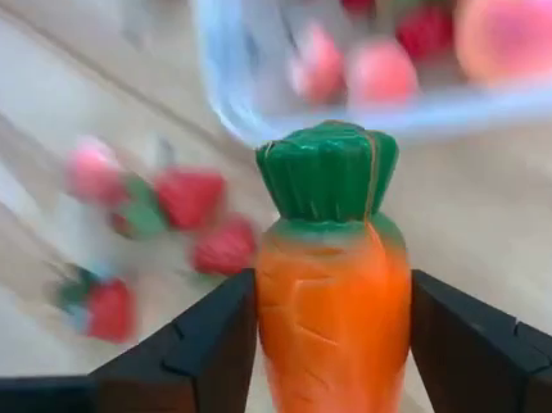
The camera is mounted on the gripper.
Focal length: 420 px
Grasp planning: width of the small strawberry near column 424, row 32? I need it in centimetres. 2.4 centimetres
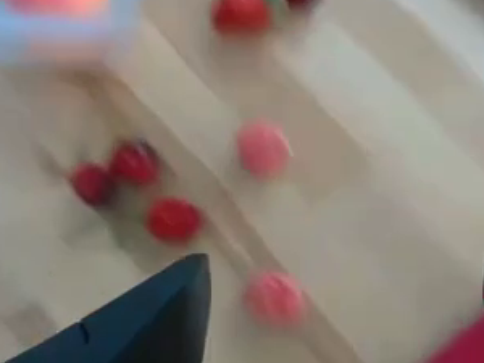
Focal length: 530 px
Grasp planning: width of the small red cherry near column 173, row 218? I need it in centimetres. 2.5 centimetres
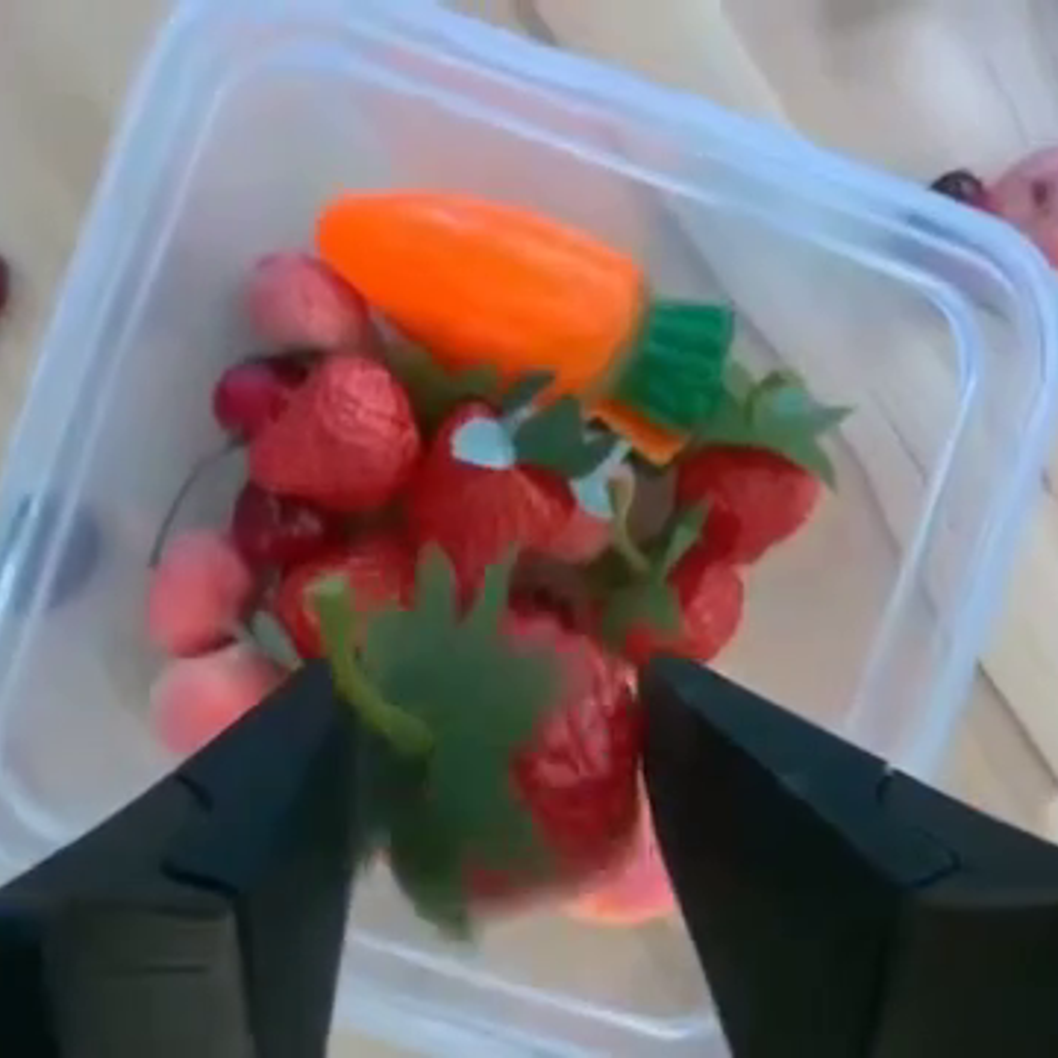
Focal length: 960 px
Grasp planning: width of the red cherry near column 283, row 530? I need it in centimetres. 1.5 centimetres
